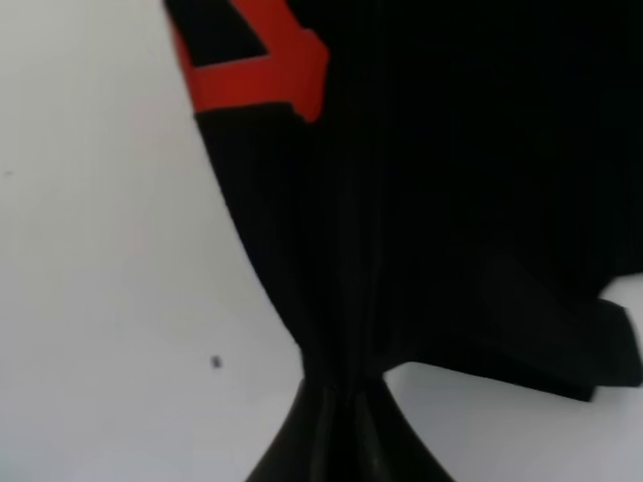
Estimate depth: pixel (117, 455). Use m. 0.312 metres
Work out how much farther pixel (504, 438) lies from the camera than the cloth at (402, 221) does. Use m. 0.040 metres
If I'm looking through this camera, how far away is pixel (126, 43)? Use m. 0.244 metres
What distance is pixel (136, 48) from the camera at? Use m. 0.244 metres
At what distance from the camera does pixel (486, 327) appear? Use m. 0.279 metres
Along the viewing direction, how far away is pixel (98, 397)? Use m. 0.301 metres
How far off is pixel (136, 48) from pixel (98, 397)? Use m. 0.167 metres
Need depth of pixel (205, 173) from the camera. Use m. 0.262 metres
